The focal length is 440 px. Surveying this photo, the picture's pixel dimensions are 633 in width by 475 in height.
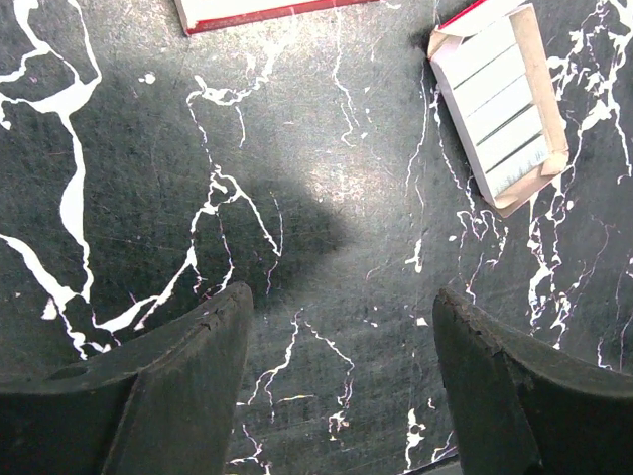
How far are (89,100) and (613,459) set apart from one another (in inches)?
5.94

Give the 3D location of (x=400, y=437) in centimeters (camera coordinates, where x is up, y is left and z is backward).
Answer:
(-10.6, -4.5, -22.8)

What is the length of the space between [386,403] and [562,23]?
193 mm

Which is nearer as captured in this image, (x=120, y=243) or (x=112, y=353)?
(x=112, y=353)

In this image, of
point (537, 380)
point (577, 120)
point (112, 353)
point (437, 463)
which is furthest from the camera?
point (437, 463)

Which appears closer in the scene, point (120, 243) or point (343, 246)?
point (120, 243)

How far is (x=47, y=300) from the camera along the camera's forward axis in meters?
0.150

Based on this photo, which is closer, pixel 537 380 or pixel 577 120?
pixel 537 380

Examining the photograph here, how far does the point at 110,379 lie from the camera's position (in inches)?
2.82

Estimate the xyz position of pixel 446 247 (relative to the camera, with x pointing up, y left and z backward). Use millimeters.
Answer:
(-5, -60, -197)

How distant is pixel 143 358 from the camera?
0.086m

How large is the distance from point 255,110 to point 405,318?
115mm

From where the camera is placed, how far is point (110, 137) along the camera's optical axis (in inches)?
5.51

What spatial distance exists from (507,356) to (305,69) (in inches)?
4.52

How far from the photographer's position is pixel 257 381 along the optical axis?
0.613ft

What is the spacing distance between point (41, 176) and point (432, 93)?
13.9cm

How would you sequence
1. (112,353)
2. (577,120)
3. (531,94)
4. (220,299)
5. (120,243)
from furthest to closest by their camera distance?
(577,120) → (531,94) → (120,243) → (220,299) → (112,353)

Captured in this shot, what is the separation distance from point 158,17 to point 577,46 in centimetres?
17.2

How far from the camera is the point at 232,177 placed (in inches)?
6.14

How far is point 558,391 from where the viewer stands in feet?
0.194

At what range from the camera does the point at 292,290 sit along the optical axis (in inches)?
7.02

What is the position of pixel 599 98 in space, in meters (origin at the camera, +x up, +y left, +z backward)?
(0.067, -0.135, -0.198)

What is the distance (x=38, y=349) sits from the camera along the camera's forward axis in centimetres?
15.4
